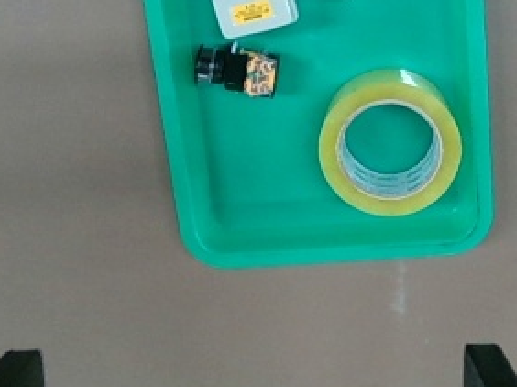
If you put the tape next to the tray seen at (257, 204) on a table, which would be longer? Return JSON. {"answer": "tray"}
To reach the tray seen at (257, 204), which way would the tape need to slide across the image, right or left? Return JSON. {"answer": "left"}
